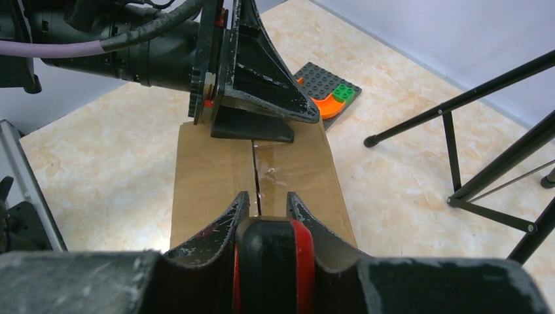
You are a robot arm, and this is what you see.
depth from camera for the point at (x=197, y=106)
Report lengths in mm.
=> 211
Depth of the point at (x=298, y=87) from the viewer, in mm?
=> 230
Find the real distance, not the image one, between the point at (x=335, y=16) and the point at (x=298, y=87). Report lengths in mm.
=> 557
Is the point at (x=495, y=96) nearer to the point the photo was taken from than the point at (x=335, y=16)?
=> Yes.
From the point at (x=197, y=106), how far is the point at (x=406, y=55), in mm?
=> 569
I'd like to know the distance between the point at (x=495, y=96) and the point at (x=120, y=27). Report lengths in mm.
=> 630
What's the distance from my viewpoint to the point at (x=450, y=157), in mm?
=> 384
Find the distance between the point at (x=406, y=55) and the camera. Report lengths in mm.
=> 622
